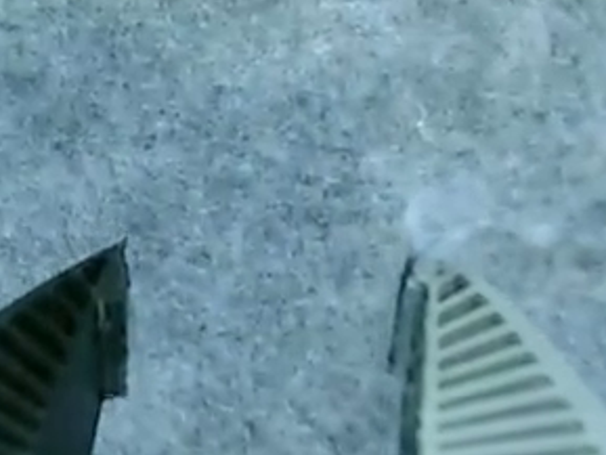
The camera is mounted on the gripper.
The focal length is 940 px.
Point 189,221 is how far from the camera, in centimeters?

15.0 cm.

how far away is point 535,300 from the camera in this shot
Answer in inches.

5.6 in.

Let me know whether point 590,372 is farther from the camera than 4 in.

Yes.

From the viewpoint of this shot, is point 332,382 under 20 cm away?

Yes.

